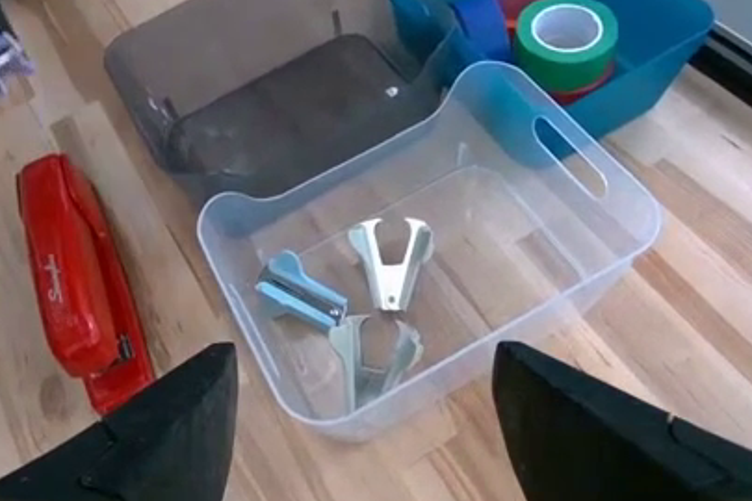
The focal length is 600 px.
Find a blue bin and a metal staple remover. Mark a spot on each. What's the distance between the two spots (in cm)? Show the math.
Blue bin: at (663, 13), depth ≈ 36.5 cm
Metal staple remover: at (296, 295), depth ≈ 34.7 cm
Gap in the image plane ≈ 28.4 cm
Depth gap = 36.5 - 34.7 = 1.8 cm
Distance = sqrt(gap in the image plane^2 + depth gap^2) = sqrt(28.4^2 + 1.8^2) = 28.5 cm
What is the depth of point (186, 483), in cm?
7.6
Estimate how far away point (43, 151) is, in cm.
46.8
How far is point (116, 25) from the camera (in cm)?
52.8
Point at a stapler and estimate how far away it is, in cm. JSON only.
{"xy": [77, 269], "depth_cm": 34.0}
